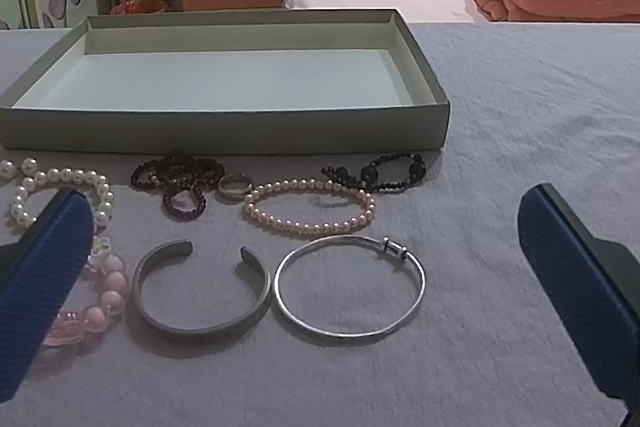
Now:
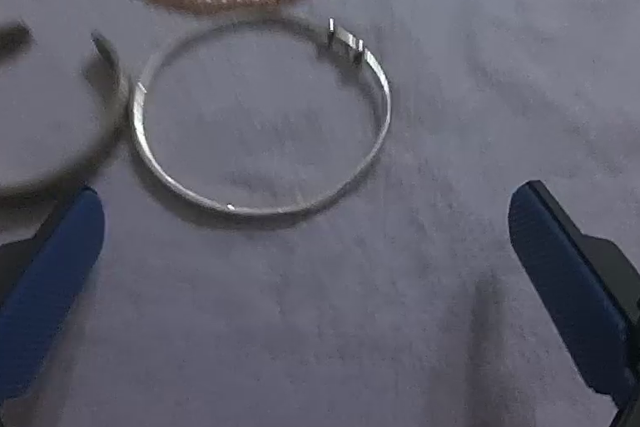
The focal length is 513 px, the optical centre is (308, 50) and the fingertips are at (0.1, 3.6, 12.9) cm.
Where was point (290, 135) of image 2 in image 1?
[368, 299]
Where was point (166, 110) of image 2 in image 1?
[292, 290]
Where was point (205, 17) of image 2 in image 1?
[306, 239]
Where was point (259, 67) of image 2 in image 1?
[343, 265]
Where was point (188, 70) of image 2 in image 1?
[300, 268]
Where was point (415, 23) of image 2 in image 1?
[435, 235]
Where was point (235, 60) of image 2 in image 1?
[328, 262]
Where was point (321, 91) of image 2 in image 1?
[382, 276]
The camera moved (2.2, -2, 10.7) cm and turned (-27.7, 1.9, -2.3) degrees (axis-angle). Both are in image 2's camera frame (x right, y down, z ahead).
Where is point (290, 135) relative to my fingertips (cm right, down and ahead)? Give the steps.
In image 1: (368, 299)
Lens distortion: too large to triangulate
Depth ≈ 13.5 cm
Right of the camera = (x - centre x) * depth / focal length = (290 - 308) * 13.5 / 513 = -0.5 cm
Down from the camera = (y - centre y) * depth / focal length = (135 - 50) * 13.5 / 513 = 2.2 cm
Offset = (right, down, depth) - fingertips = (-0.5, 2.2, 13.5) - (0.1, 3.6, 12.9) = (-0.6, -1.4, 0.6) cm
Between the fingers? maybe
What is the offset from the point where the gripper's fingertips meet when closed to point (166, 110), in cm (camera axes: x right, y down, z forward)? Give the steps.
In image 1: (292, 290)
Lens distortion: noticeable, but triangulation still works here
Without the rotation = (292, 290) rotated by (27.7, -1.9, 2.3) degrees = (273, 26)
Shift in x = 273 - 166 = 107 px
Pixels from centre = 273 - 308 = -35 px
Depth = (focal length * move right - pixels from centre * move ahead) / shift = (513 * 2.2 - (-35) * 10.7) / 107 = (1128.6 - (-374.5)) / 107 = 1503.1 / 107 = 14.0 cm
Right of the camera = (x - centre x) * depth / focal length = (166 - 308) * 14.0 / 513 = -3.9 cm
Down from the camera = (y - centre y) * depth / focal length = (110 - 50) * 14.0 / 513 = 1.6 cm
Offset = (right, down, depth) - fingertips = (-3.9, 1.6, 14.0) - (0.1, 3.6, 12.9) = (-4.0, -2.0, 1.1) cm
Between the fingers? no
